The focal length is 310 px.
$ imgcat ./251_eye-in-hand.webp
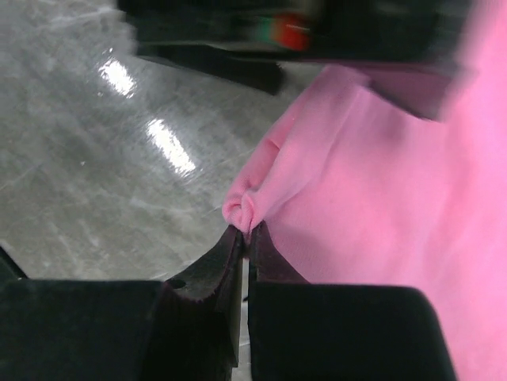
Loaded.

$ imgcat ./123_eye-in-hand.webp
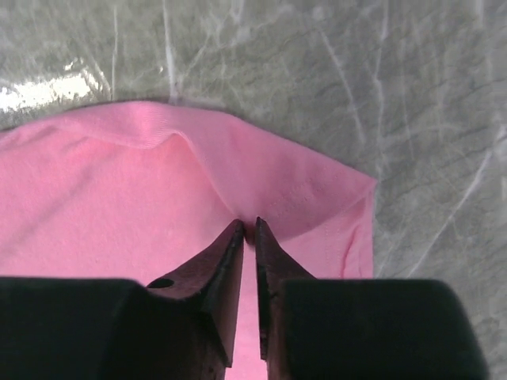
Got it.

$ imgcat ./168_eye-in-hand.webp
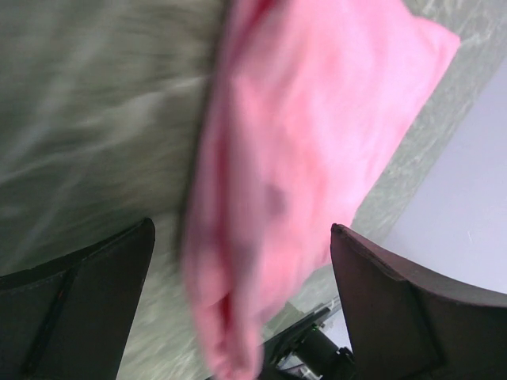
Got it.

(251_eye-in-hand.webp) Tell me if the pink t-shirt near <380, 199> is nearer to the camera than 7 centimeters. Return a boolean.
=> False
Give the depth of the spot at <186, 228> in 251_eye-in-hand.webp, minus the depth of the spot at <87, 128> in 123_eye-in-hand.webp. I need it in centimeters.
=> 7.6 centimeters
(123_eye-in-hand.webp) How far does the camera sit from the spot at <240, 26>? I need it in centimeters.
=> Around 12.6 centimeters
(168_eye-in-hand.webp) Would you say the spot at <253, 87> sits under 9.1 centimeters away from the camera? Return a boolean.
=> False
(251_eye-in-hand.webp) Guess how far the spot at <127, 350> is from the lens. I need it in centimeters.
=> Around 3.0 centimeters
